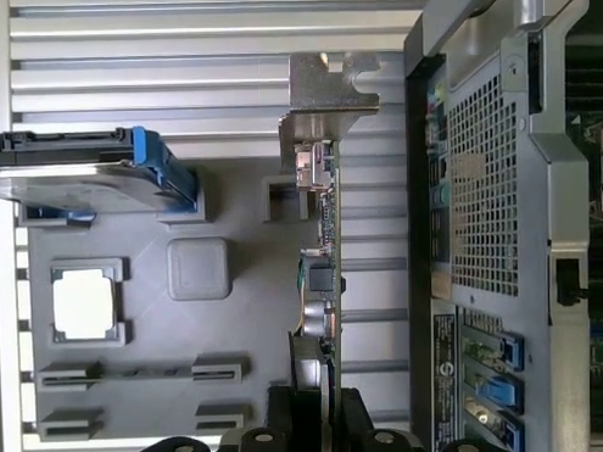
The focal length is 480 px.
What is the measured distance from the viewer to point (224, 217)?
0.358m

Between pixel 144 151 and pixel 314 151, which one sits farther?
pixel 144 151

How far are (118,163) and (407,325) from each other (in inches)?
9.83

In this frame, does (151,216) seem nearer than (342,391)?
No

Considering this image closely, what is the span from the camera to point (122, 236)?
35.2cm

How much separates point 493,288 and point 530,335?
42 mm

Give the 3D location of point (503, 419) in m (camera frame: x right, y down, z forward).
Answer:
(0.100, 0.096, 0.235)

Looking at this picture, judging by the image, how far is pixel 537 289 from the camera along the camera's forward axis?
0.211 metres

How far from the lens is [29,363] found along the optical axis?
351mm

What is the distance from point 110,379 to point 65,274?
8.3cm

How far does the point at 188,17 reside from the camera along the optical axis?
0.371 meters

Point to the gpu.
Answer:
(322, 262)

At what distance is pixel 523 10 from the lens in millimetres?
217

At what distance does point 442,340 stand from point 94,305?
25.4cm

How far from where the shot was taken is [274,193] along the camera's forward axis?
342 millimetres

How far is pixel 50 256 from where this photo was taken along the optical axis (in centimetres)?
34.9

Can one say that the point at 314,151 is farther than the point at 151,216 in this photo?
No

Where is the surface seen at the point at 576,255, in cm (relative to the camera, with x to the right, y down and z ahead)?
(11.4, 1.2, 20.4)
